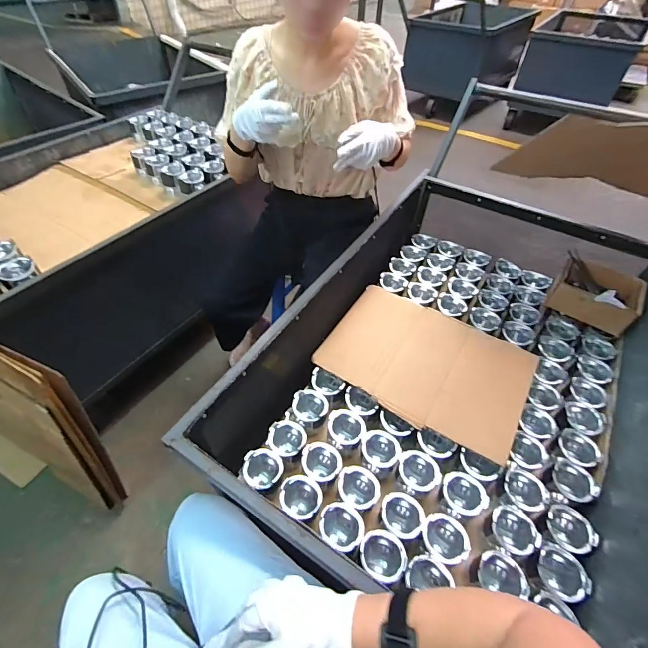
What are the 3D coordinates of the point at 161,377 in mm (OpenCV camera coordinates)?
(-652, 215, 1455)

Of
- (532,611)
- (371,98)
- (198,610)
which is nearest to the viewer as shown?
(532,611)

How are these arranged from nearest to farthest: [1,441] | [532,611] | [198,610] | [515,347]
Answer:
1. [532,611]
2. [198,610]
3. [515,347]
4. [1,441]

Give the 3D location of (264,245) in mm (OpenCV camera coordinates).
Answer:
(-206, -269, 1250)

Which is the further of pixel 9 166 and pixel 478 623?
pixel 9 166

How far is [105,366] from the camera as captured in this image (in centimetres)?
117.8

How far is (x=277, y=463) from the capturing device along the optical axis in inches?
31.77

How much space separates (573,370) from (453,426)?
17.24 inches

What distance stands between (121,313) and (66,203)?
0.421 metres

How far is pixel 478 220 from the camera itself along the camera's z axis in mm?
1861

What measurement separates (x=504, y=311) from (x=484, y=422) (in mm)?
437

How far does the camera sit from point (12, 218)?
1.074m

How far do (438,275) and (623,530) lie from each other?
2.585 ft

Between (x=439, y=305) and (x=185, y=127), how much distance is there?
1243 mm

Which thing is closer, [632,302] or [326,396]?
[326,396]

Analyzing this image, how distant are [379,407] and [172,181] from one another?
0.993 metres

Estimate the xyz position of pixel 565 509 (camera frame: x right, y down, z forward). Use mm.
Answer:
(507, 390, 804)

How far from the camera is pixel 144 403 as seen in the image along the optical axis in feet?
4.514

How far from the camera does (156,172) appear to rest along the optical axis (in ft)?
4.165

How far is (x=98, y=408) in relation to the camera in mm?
1231

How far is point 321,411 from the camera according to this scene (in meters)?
0.914

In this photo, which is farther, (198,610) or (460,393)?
(460,393)

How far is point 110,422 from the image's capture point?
4.289 ft
